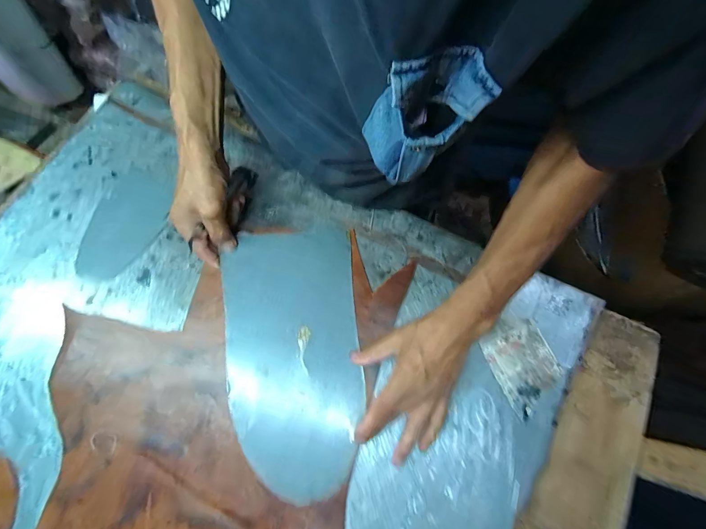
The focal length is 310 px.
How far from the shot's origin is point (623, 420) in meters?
0.34

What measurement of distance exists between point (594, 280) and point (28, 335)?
1.41 metres

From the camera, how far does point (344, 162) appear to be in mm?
314

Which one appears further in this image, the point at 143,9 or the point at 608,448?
the point at 143,9

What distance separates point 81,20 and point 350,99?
1.93 m

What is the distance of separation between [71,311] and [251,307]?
0.763 feet

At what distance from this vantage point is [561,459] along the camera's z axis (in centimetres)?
32.6

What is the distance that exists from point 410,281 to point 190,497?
1.097 ft

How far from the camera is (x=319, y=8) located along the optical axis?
0.20 meters

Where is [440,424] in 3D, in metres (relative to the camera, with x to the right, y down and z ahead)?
(0.091, 0.167, 0.327)

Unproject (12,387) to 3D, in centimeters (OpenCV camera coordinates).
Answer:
(-39.8, 14.4, 37.0)

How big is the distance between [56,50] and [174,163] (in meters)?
1.86

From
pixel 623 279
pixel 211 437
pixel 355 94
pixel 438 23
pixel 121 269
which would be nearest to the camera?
pixel 438 23

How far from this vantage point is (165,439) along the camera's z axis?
34.6 cm

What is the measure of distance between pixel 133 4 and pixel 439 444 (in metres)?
1.90

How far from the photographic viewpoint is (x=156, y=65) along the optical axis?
1.47m

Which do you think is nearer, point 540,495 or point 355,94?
point 355,94

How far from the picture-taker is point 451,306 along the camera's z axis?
12.47 inches

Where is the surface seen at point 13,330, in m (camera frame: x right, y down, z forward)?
(-0.420, 0.081, 0.391)

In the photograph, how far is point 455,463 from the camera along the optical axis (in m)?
0.33

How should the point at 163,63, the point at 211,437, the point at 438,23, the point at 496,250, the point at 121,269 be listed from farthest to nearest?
1. the point at 163,63
2. the point at 121,269
3. the point at 211,437
4. the point at 496,250
5. the point at 438,23

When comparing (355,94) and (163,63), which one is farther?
(163,63)

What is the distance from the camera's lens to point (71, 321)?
396 millimetres
